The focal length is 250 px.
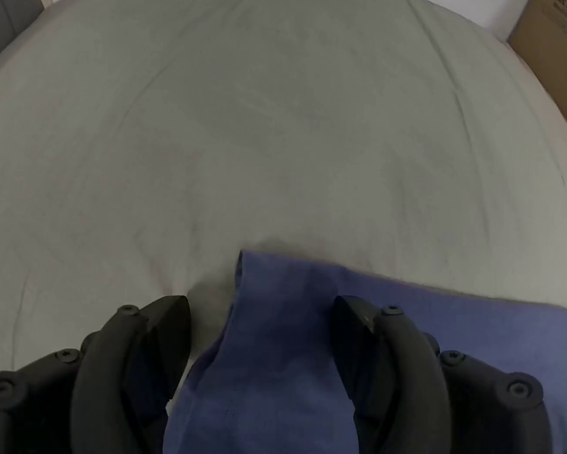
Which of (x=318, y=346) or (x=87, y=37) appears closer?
(x=318, y=346)

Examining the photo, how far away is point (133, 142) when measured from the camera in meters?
0.128

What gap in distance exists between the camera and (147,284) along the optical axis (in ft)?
0.339

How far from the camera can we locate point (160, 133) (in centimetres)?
13.3

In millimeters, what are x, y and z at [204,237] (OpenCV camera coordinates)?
(-38, 6, 115)

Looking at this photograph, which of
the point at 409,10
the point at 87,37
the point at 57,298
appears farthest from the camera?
the point at 409,10

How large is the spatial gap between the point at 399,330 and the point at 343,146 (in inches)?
4.29

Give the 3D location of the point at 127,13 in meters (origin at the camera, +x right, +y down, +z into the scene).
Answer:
(-0.208, -0.283, 0.199)

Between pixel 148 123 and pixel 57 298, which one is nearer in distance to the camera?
pixel 57 298

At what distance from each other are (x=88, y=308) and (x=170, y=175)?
84mm

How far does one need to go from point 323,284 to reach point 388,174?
2.99 inches

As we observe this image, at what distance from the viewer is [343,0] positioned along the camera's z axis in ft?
0.840

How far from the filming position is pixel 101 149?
0.406 feet

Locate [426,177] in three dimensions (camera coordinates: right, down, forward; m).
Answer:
(0.095, -0.030, 0.144)

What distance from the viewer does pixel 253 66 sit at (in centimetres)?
16.4

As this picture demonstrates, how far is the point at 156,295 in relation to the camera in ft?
0.336

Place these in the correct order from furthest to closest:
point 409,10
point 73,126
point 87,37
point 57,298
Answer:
point 409,10, point 87,37, point 73,126, point 57,298

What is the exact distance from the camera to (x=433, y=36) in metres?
0.252

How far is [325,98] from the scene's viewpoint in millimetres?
159

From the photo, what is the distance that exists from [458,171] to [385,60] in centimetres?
13.2

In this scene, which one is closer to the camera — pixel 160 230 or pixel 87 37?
pixel 160 230

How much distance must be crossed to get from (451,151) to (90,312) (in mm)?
253

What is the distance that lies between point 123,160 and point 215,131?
0.060 m
